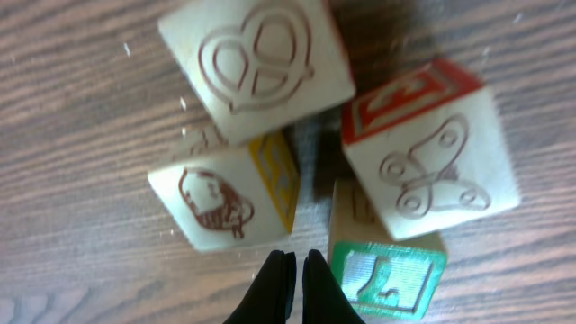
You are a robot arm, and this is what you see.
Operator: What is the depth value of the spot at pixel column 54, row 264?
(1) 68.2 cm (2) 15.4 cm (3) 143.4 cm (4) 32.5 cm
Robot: 2
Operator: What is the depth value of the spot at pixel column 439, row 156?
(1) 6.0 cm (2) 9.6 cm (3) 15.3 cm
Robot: 1
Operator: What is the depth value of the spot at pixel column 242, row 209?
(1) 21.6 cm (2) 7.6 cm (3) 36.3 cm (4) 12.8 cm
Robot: 2
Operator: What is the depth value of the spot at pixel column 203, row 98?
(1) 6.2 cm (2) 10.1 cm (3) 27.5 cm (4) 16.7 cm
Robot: 1
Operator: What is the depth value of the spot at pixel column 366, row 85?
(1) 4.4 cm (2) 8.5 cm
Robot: 2
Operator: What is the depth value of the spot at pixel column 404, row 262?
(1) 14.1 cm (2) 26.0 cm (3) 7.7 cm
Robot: 3
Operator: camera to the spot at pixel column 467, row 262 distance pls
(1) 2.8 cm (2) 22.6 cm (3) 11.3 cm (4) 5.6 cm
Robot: 3
